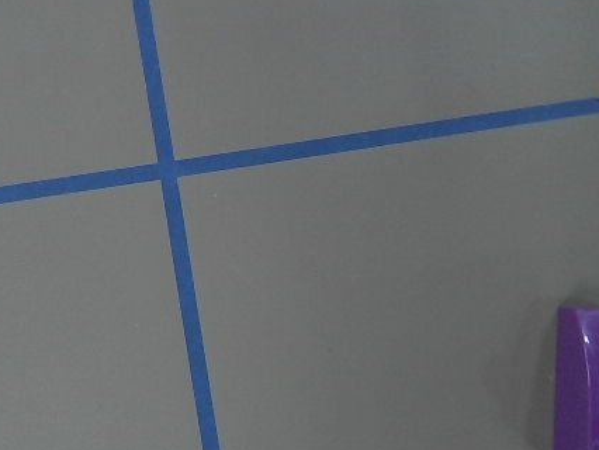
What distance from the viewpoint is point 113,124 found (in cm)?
37.8

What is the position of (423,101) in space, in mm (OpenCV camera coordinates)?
(74, -73, 401)

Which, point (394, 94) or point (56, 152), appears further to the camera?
point (394, 94)

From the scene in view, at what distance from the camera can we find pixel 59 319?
0.36 meters

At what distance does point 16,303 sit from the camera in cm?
36.3

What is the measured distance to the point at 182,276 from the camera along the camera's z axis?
1.232 ft

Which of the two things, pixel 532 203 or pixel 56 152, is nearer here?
pixel 56 152

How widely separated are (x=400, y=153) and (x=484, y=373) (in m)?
0.14

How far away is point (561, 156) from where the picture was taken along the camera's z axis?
0.41 metres

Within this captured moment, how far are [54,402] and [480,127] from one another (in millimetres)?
298

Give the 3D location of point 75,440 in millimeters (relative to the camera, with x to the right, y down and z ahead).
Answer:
(-128, 124, 361)

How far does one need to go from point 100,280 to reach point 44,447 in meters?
0.10

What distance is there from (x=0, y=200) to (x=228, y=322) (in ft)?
0.49

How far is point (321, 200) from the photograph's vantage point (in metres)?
0.39

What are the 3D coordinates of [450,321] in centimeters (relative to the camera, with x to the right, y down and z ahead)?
(8.9, 5.7, 39.4)

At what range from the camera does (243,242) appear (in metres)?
0.38

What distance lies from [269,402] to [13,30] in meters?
0.26

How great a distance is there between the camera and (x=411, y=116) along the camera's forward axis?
1.312ft

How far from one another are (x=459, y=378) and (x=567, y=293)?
0.08 metres

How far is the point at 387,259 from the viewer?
391 millimetres
